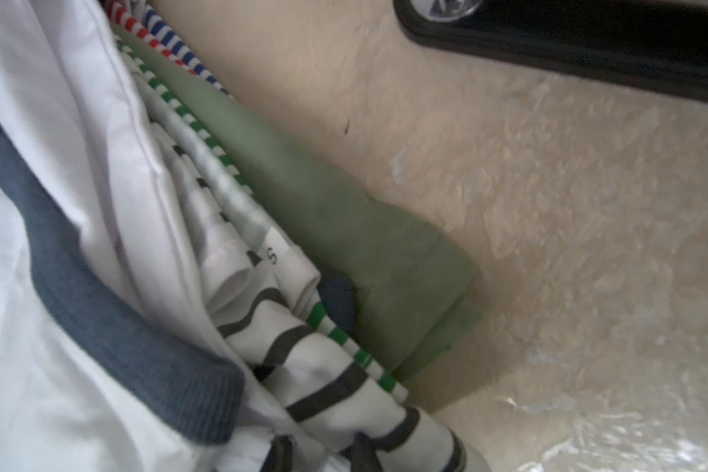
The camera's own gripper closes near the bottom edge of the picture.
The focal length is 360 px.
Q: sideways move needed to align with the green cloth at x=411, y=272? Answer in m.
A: right by 0.027
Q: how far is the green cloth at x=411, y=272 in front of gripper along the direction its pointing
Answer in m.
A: 0.035
